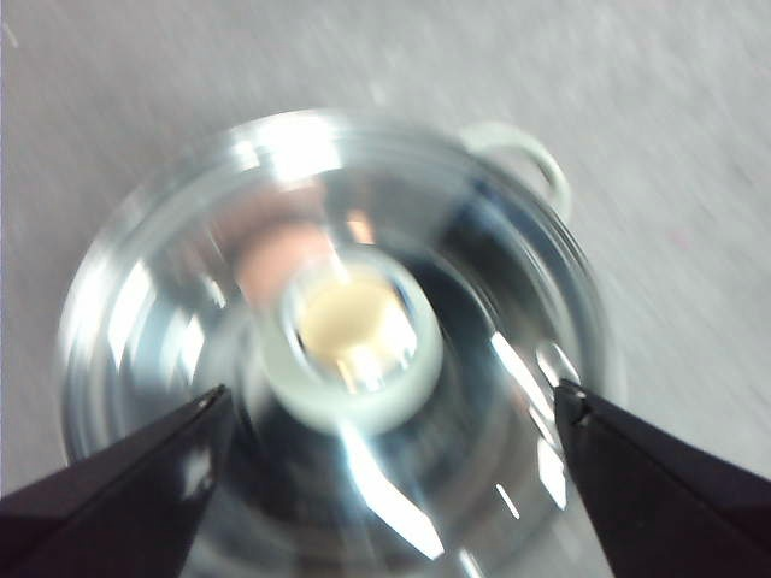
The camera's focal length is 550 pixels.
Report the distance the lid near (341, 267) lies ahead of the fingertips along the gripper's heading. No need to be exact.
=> 0.09 m.
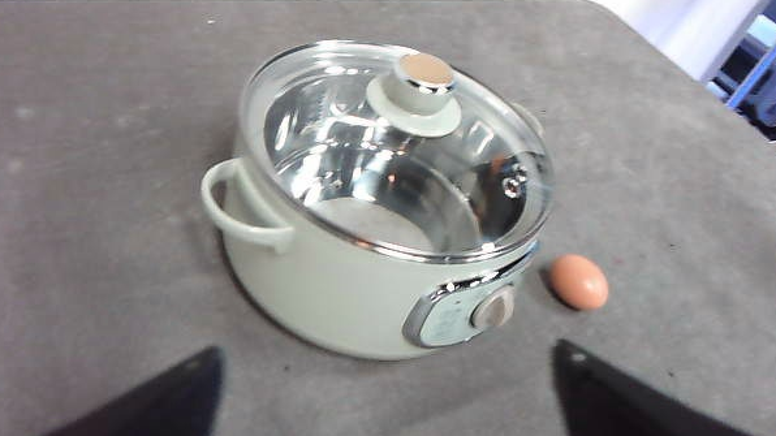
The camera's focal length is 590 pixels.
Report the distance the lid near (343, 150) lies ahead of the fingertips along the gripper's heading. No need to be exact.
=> 0.39 m.
